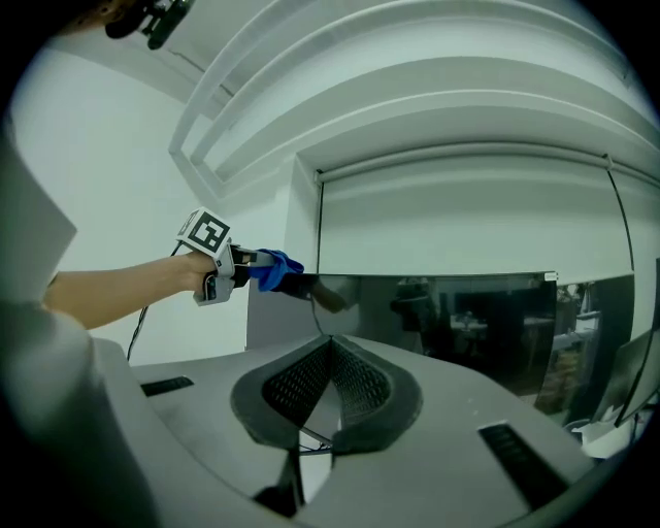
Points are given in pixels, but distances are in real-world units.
1. Can you estimate how far pixel <329, 171> is from pixel <436, 291>?
81 cm
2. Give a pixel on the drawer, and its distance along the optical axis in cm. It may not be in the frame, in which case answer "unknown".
unknown
3. In this image, which is closer: pixel <451, 329> or pixel <387, 207>?
Pixel <451, 329>
4. What distance separates the cloth at <273, 271> from the camera? It may not be in the frame, in which case answer "unknown".
33 cm
